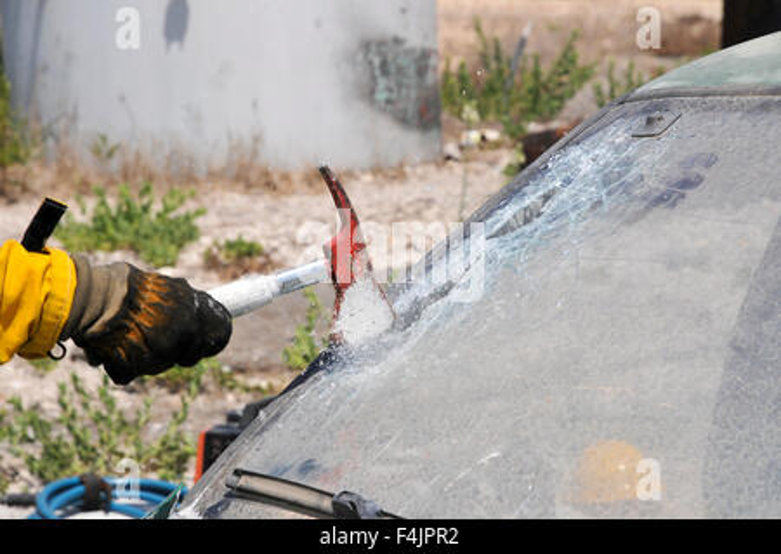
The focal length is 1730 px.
real distance the red axe head @ column 347, row 252 to the windshield wiper @ column 302, row 497 (m): 0.42
the point at column 441, row 461 to the black glove @ column 143, row 320 straight line (m): 0.58
farthest of the windshield wiper and the grey axe handle: grey axe handle
3D distance between the point at column 549, row 197 and the grey axe handle @ column 268, row 287 (m): 0.41
farther from camera (the black glove vs the point at column 715, row 414): black glove
nearest pick (the point at column 441, row 461, the point at column 549, row 197): point at column 441, row 461
depth to the red axe head (m): 2.20
